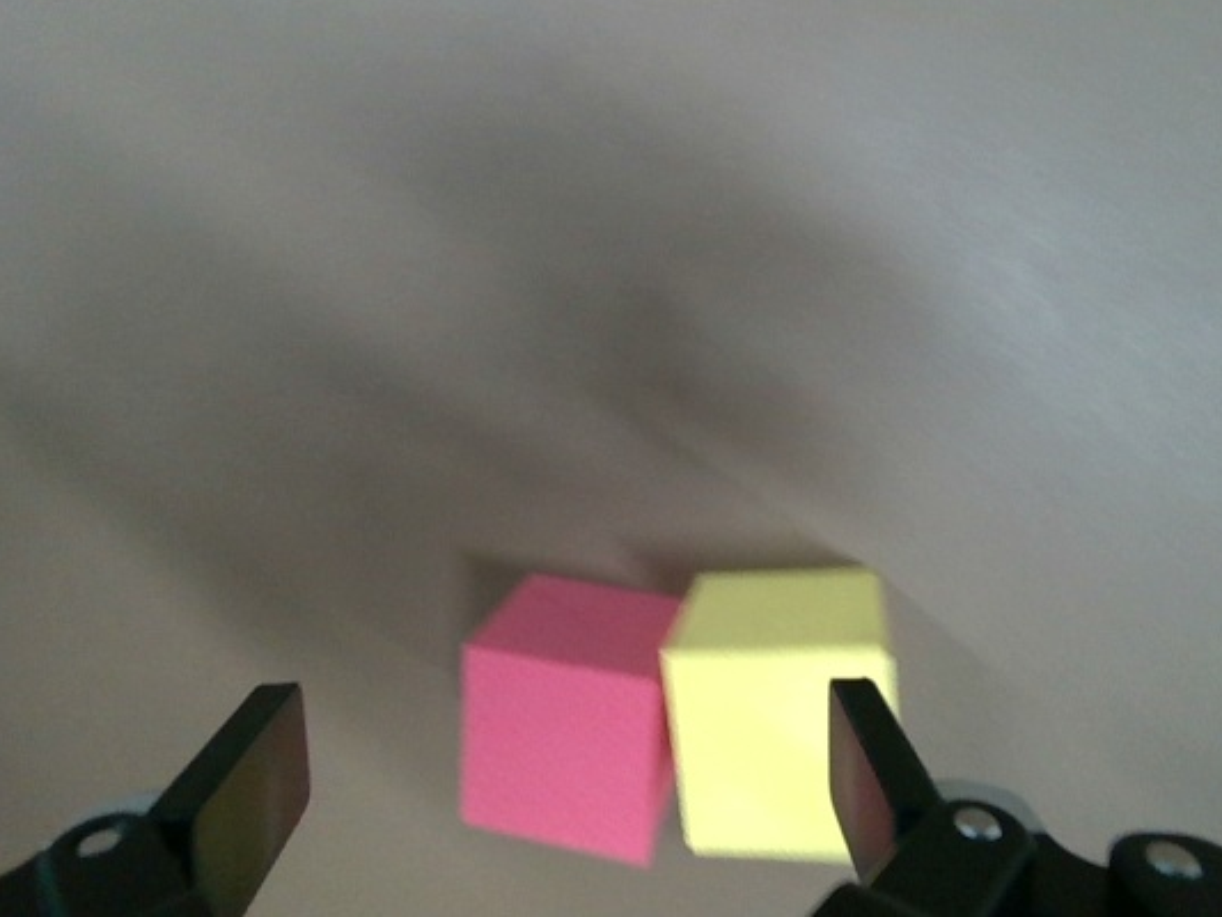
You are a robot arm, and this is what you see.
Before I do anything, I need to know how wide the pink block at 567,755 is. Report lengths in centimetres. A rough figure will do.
6 centimetres
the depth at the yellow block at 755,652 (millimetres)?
244 millimetres
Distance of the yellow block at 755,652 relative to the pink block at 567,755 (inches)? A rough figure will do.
3 inches
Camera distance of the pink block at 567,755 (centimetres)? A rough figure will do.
26 centimetres
